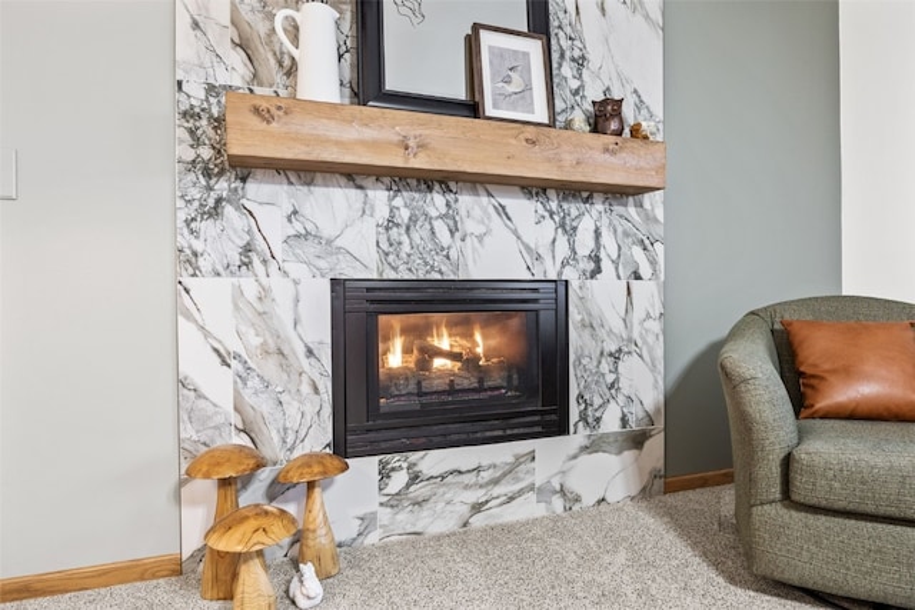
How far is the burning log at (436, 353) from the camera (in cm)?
210.9
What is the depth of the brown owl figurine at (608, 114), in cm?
217.6
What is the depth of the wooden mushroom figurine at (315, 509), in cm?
174.7
